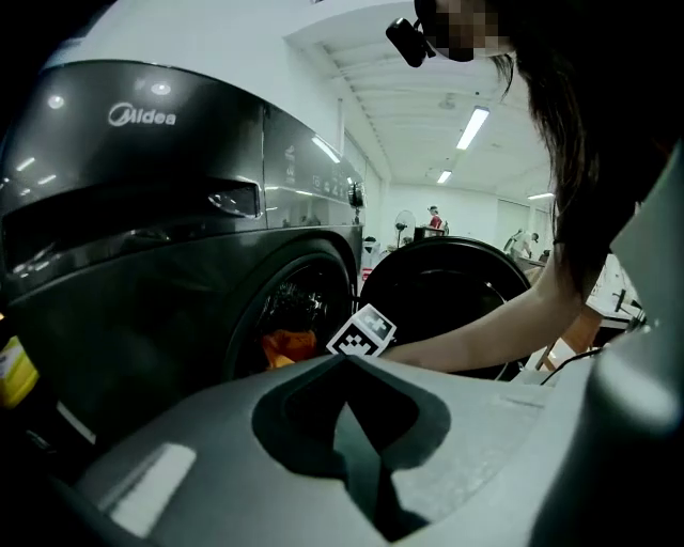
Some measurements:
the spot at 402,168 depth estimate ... 163.7 in
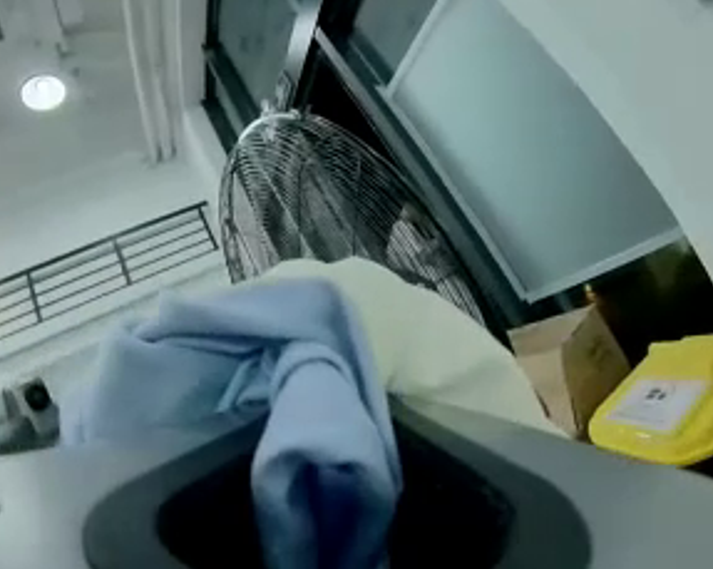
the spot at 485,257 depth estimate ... 65.6 in
